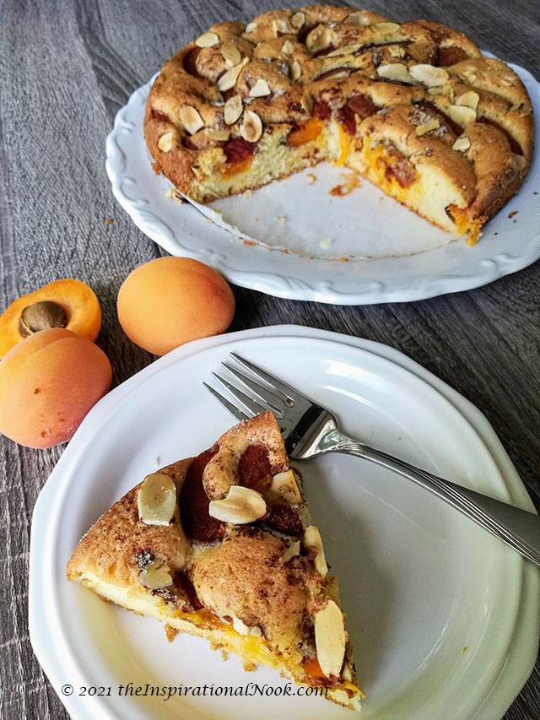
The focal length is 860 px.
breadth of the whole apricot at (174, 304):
4.9 centimetres
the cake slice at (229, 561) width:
7.1 centimetres
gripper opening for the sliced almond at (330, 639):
1.0 centimetres
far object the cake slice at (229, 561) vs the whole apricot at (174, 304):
The whole apricot
